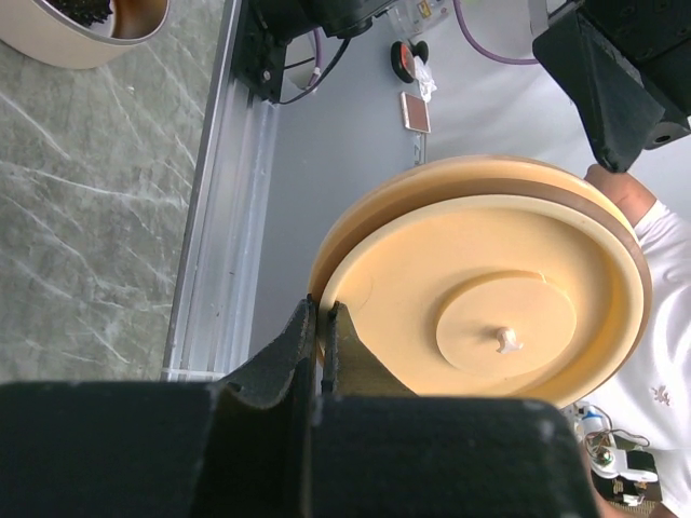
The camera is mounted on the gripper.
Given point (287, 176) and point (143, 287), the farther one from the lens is point (287, 176).
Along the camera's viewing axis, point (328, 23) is 0.43 m out.
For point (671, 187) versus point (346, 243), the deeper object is point (671, 187).
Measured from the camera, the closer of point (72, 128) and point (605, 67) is point (605, 67).
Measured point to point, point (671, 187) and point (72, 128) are 1.19 m apart.
